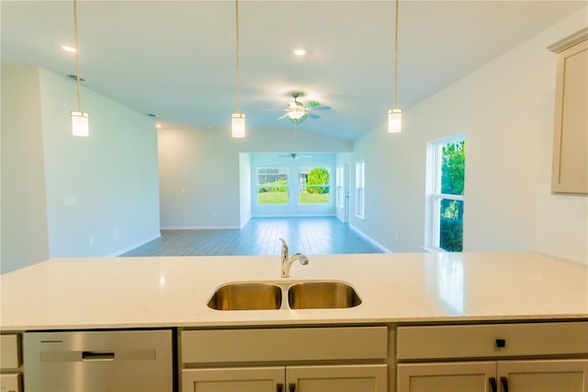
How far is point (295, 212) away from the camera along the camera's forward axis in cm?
1095

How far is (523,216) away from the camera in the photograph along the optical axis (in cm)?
223

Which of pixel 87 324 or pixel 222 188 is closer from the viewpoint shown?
pixel 87 324

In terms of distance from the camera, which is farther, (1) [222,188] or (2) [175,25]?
(1) [222,188]

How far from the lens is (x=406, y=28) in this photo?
2186 mm

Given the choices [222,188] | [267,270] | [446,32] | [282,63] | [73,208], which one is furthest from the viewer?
[222,188]

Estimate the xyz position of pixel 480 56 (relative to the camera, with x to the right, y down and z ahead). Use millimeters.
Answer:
(1663, -1244, 2492)

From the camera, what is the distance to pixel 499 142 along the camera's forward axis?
2.49 meters

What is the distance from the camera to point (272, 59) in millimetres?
2992

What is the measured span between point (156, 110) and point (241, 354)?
5645 mm

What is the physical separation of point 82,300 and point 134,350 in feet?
1.30

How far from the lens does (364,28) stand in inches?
89.3

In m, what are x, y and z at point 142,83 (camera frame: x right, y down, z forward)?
(-2.11, -1.57, 3.90)

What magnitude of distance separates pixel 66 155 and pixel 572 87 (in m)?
5.18

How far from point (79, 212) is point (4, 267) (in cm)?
102

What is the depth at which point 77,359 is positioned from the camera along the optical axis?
3.50 feet

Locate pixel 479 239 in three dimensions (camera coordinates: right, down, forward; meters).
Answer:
(1.87, 0.44, 2.82)

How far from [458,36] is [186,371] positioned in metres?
2.84

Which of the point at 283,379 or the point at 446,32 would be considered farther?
the point at 446,32

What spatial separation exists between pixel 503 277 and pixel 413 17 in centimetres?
184

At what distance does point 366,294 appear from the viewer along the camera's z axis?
4.30 feet

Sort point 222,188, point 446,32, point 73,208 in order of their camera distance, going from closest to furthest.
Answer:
point 446,32 → point 73,208 → point 222,188

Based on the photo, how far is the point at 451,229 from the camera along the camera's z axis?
11.5 ft
